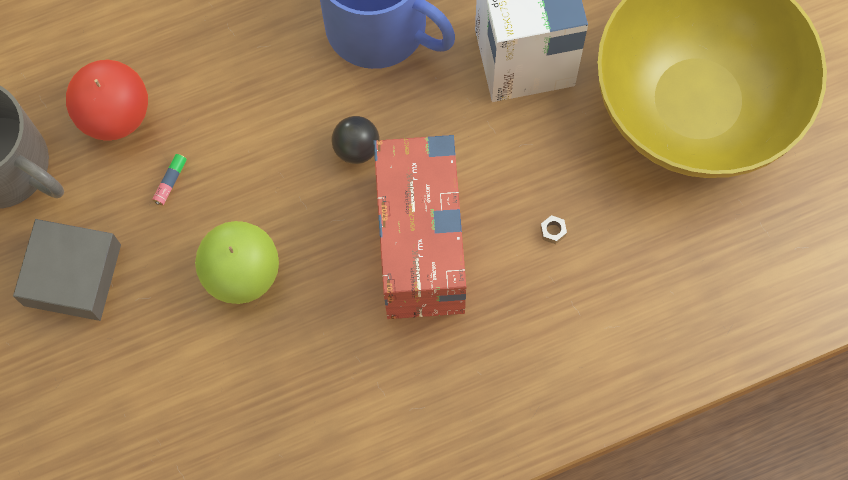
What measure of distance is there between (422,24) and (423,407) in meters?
0.322

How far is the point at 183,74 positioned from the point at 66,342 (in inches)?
9.78

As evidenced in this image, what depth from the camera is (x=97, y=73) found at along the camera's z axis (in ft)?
3.950

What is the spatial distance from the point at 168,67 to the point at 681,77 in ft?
1.432

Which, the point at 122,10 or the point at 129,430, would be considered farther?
the point at 122,10

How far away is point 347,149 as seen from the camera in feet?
3.971

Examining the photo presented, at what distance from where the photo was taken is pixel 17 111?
1.220 metres

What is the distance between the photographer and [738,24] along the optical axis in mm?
1250

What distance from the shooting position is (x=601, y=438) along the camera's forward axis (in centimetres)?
117.2

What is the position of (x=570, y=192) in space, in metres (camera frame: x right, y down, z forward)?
(0.122, -0.039, 1.232)

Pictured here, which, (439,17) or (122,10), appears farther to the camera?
(122,10)

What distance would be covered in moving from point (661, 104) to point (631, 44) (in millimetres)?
56

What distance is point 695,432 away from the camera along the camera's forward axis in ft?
6.287

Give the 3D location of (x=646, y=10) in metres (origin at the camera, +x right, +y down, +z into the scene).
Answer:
(0.185, -0.191, 1.238)

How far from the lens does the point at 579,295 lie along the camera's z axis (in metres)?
1.206

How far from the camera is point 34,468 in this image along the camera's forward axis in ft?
3.841
